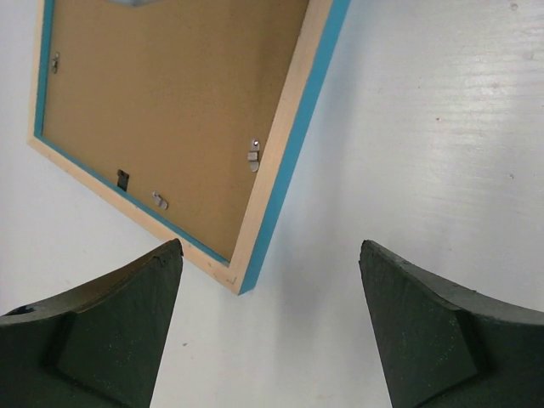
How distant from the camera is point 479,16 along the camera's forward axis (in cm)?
15.6

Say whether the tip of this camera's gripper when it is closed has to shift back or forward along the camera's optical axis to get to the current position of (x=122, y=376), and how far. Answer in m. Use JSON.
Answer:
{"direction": "back", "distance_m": 0.058}

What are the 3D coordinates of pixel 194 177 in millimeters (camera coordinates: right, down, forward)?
(-63, -25, 262)

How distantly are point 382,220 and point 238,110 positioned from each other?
4.81 inches

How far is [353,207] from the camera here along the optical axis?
0.201 m

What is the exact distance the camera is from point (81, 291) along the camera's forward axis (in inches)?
3.49

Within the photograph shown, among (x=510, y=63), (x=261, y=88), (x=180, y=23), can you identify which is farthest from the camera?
(x=180, y=23)

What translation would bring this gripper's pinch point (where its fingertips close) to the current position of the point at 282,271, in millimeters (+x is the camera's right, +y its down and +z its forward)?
(8, 27, 85)

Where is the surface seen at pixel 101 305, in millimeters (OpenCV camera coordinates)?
(-42, 23, 81)

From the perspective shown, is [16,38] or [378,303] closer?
[378,303]

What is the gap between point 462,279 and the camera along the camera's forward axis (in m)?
0.173

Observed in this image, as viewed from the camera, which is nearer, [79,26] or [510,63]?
[510,63]

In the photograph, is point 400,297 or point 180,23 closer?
point 400,297

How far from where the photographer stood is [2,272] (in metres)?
0.537

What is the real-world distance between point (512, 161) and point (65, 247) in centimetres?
45.1

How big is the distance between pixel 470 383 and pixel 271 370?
0.207 meters

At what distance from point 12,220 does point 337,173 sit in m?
0.510

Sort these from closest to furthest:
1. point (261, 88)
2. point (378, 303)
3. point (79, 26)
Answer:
point (378, 303)
point (261, 88)
point (79, 26)

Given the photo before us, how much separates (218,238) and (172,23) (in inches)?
6.73

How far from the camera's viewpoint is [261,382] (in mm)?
258

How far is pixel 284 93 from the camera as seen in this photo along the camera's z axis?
20.2cm

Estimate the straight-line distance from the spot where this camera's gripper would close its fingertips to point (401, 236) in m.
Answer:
0.083

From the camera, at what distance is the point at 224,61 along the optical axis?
235mm

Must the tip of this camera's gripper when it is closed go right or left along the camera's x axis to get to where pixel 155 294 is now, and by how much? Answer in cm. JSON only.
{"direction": "left", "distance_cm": 4.0}

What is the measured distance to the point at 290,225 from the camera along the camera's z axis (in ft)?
0.743

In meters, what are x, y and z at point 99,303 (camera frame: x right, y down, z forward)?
(-0.042, 0.023, 0.080)

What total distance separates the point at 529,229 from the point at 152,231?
25.9cm
